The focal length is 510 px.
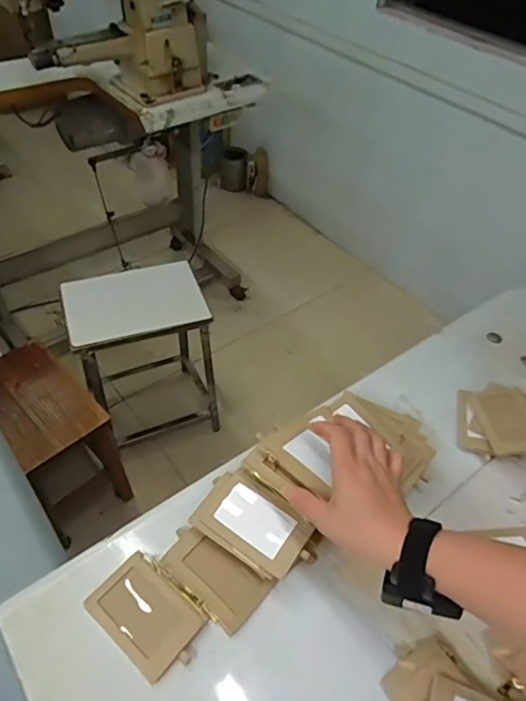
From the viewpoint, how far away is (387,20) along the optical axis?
1375mm

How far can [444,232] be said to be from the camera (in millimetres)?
1797

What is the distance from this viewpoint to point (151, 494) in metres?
1.398

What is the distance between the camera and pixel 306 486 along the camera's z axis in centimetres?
53.2

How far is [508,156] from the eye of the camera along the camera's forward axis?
4.620 feet

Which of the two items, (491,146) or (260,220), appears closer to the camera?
(491,146)

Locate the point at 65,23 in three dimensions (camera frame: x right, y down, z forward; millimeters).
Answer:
(-636, -1052, 1652)

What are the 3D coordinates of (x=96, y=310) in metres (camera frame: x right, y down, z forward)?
(-0.375, -0.090, 1.159)

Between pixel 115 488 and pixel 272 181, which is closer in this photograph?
pixel 115 488

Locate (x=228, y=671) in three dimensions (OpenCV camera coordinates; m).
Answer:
(-0.034, 0.313, 0.501)

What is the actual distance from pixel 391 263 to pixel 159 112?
1.118 m

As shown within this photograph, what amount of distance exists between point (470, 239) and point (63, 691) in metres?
1.704

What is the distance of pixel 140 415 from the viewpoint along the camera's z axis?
60.41 inches

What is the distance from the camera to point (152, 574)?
54.6 centimetres

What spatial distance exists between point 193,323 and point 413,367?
57.6 cm

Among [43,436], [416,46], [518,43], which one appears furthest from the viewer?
[416,46]

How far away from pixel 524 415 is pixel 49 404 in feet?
2.971

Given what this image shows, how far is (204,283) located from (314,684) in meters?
1.502

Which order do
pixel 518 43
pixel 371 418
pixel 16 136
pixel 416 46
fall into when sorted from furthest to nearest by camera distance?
1. pixel 16 136
2. pixel 416 46
3. pixel 518 43
4. pixel 371 418

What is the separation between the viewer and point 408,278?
2.038m

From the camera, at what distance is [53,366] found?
1.160m

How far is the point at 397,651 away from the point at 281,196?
1.835 metres
